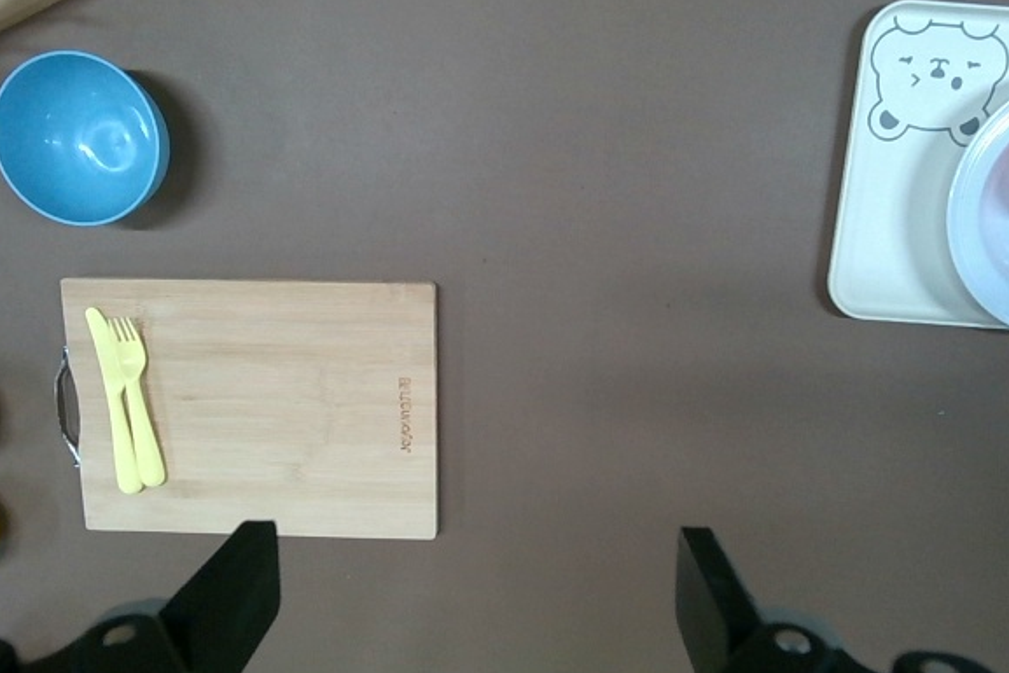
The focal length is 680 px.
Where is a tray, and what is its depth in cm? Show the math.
Position in the image: (980, 55)
Edge pixels: (929, 323), (975, 6)
Apparent size = sqrt((975 - 929)^2 + (323 - 6)^2) = 320 px
Real size: about 26.8 cm
Distance = focal length * real size / apparent size = 680 * 26.8 / 320 = 57.0 cm
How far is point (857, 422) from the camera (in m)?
0.62
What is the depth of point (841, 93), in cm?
57.3
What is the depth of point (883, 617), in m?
0.65
